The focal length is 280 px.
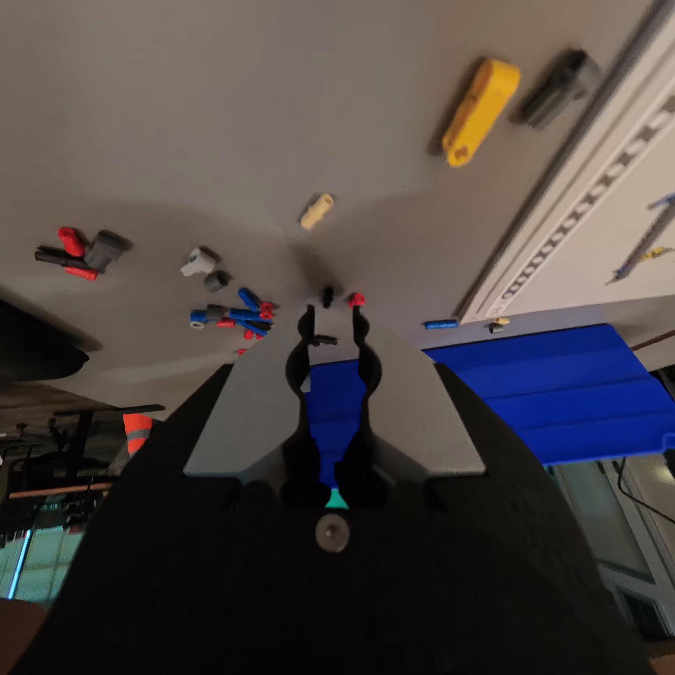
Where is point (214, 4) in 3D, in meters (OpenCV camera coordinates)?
(-0.026, -0.069, 0.059)

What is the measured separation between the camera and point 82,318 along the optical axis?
15.6cm

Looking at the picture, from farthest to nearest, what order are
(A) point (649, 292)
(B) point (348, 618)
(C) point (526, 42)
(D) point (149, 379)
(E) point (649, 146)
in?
(D) point (149, 379) → (A) point (649, 292) → (E) point (649, 146) → (C) point (526, 42) → (B) point (348, 618)

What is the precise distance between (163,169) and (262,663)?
0.12 m

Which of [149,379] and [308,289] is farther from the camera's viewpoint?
[149,379]

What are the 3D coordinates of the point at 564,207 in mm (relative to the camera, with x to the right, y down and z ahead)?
(93, -53, 116)

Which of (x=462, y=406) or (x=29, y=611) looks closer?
(x=462, y=406)

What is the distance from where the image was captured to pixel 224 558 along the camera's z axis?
46 millimetres

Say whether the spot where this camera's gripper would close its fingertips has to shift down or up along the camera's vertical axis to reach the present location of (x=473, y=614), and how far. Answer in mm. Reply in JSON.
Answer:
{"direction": "down", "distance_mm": 55}

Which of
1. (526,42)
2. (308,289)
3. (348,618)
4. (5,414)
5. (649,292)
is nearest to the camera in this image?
(348,618)

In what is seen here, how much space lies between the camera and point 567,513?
56 mm

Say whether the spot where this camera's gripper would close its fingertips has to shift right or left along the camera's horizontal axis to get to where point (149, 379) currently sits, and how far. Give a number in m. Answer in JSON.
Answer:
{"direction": "left", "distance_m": 0.165}

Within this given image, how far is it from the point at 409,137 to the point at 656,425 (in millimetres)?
264

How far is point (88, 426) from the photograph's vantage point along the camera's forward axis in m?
2.66

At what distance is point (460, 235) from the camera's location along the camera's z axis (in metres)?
0.13

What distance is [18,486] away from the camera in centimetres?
251.7

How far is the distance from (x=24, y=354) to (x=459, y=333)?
0.28 metres

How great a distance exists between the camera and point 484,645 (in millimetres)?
38

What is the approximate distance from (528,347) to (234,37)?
0.27 m

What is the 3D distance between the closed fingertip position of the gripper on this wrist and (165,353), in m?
0.14

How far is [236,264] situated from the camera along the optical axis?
0.13 metres

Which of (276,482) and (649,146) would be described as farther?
(649,146)

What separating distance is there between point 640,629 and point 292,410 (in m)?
6.39

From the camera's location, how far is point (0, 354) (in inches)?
5.49

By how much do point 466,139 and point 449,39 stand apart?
0.02 meters

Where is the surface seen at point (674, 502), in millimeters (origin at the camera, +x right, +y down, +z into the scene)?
(3824, 1879, 3217)

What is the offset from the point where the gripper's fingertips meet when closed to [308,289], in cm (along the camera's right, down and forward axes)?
(-1.5, -1.1, 0.3)
